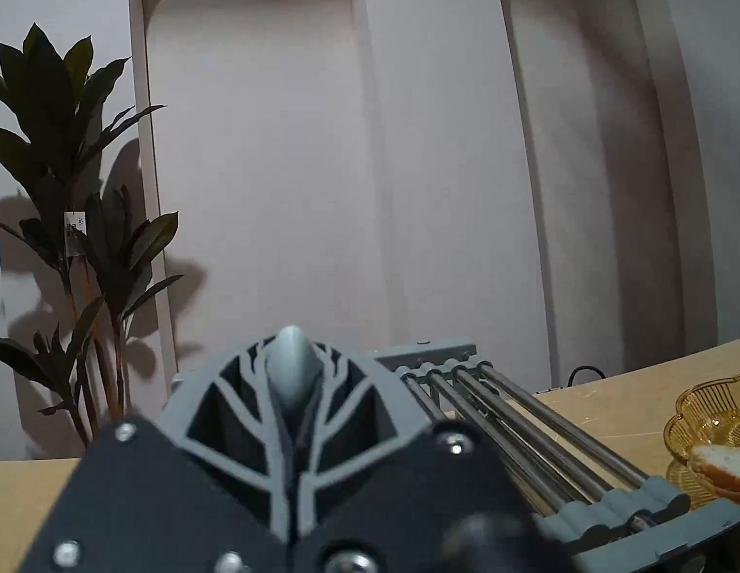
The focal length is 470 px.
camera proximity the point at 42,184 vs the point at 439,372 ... The point at 439,372
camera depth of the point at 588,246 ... 76.0 inches
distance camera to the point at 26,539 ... 10.7 inches
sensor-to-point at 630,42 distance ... 74.6 inches
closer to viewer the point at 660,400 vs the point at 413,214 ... The point at 660,400
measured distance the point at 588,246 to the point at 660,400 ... 65.5 inches
